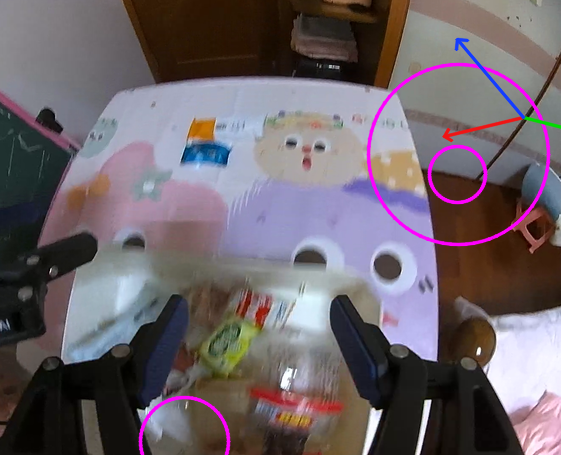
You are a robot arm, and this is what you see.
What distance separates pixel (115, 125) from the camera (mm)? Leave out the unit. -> 439
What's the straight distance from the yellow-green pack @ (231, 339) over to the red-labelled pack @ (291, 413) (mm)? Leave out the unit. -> 98
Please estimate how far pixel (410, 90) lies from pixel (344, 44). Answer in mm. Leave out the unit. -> 360
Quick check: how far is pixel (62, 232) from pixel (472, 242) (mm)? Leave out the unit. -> 1521
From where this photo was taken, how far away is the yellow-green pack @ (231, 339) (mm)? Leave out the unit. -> 242
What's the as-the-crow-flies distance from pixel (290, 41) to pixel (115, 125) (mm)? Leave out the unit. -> 1155
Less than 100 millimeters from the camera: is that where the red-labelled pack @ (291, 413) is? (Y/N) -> N
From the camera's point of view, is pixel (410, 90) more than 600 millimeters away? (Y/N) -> Y
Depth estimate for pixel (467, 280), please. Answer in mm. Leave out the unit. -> 959
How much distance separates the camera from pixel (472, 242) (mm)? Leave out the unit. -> 1033
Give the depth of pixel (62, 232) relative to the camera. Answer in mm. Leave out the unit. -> 336
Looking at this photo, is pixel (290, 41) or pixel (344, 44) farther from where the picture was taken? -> pixel (290, 41)
